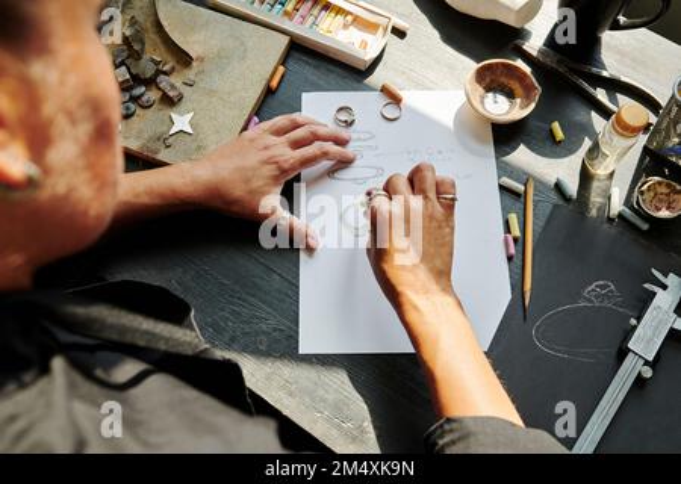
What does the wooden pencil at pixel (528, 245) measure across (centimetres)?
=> 0.8 cm
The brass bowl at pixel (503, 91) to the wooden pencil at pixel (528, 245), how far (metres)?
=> 0.186 m
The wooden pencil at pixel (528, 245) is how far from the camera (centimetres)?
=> 101.7 cm
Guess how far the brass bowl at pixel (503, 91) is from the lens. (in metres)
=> 1.082 m
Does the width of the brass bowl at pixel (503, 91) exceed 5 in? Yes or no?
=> no
